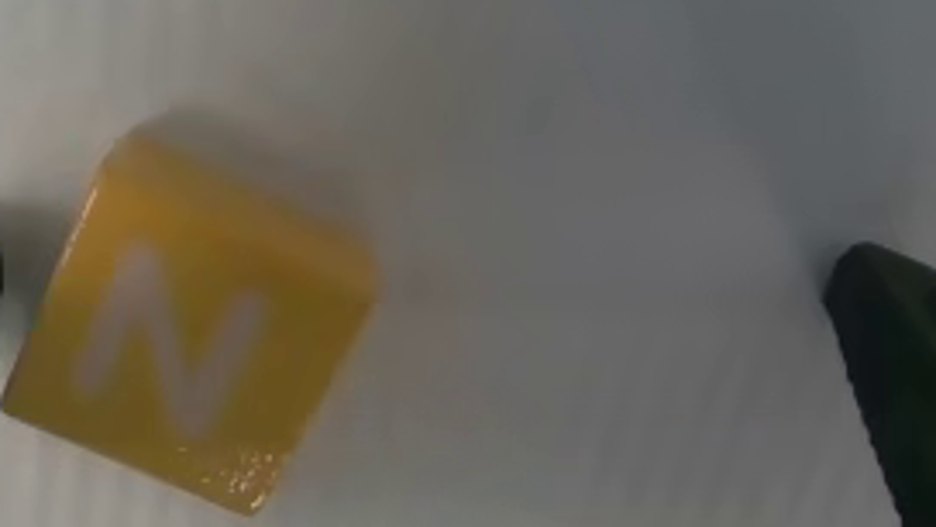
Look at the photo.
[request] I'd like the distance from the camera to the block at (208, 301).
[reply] 4.1 inches
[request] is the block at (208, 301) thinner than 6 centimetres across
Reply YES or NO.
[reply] YES
